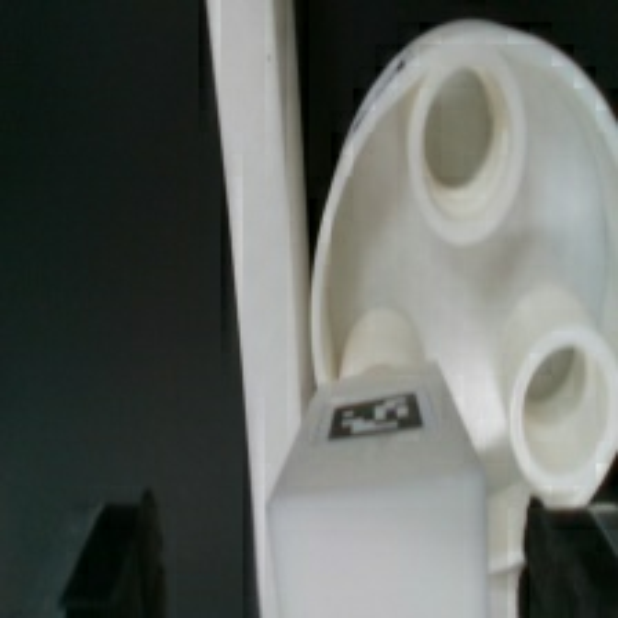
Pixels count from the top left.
Input: In this picture, how far from the camera is pixel (382, 467) in millimetres?
Output: It's about 77 mm away.
Input: What's the distance to the seat disc seen at (484, 277) from the camera position in millimetres?
Output: About 156 mm from the camera.
Input: What distance is pixel (144, 470) from the camera at in millimetres?
Output: Roughly 208 mm from the viewpoint.
